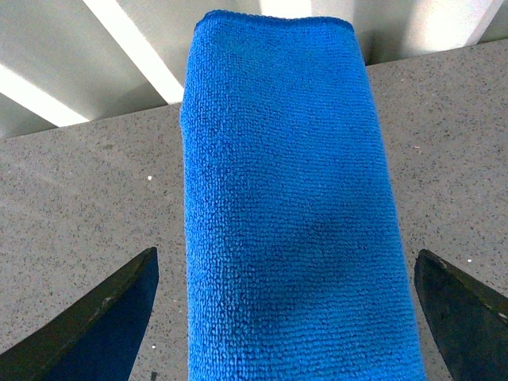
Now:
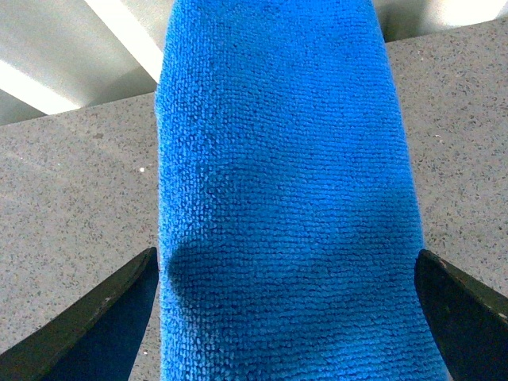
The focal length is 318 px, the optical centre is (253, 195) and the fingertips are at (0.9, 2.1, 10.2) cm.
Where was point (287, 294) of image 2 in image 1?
[290, 269]
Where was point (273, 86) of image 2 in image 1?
[276, 105]
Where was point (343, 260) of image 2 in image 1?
[334, 244]
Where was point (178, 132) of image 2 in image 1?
[202, 141]
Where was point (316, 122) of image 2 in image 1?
[311, 134]
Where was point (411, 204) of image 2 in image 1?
[388, 201]
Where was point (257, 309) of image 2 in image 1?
[267, 279]
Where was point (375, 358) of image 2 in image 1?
[360, 321]
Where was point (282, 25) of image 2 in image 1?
[282, 56]
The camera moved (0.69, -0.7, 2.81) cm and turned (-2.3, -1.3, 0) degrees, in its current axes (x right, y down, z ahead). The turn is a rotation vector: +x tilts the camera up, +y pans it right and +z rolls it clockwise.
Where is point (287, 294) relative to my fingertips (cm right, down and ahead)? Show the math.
Match in image 1: (290, 269)
Lens distortion: small
Corrected for the turn = (290, 269) rotated by (2.3, 1.3, 0) degrees = (297, 256)
Parallax in y = 256 - 294 = -38 px
Pixels from centre = 256 - 195 = 61 px
Depth = (focal length · move down - pixels from centre · move ahead) / parallax = (318 · (-0.7) - 61 · 2.81) / (-38) = (-222.6 - 171.41) / (-38) = -394.01 / (-38) = 10.4 cm
Right of the camera = (x - centre x) · depth / focal length = (287 - 253) · 10.4 / 318 = 1.1 cm
Down from the camera = (y - centre y) · depth / focal length = (294 - 195) · 10.4 / 318 = 3.2 cm
From the fingertips = (right, down, depth) - fingertips = (1.1, 3.2, 10.4) - (0.9, 2.1, 10.2) = (0.2, 1.1, 0.2) cm
Between the fingers? maybe
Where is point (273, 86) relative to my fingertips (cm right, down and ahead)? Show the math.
Match in image 1: (276, 105)
Lens distortion: small
Corrected for the turn = (276, 105) rotated by (2.3, 1.3, 0) degrees = (284, 91)
Parallax in x = 284 - 273 = 11 px
Pixels from centre = 284 - 253 = 31 px
Depth = (focal length · move right - pixels from centre · move ahead) / parallax = (318 · 0.69 - 31 · 2.81) / 11 = (219.42 - 87.11) / 11 = 132.31 / 11 = 12.0 cm
Right of the camera = (x - centre x) · depth / focal length = (273 - 253) · 12.0 / 318 = 0.8 cm
Down from the camera = (y - centre y) · depth / focal length = (86 - 195) · 12.0 / 318 = -4.1 cm
From the fingertips = (right, down, depth) - fingertips = (0.8, -4.1, 12.0) - (0.9, 2.1, 10.2) = (-0.1, -6.2, 1.8) cm
Between the fingers? no
